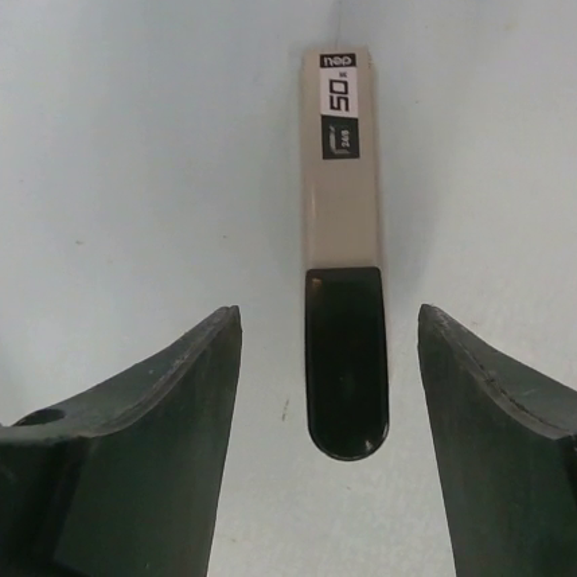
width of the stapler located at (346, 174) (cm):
2.5
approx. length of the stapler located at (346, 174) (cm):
14.2
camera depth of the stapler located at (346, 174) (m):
0.179
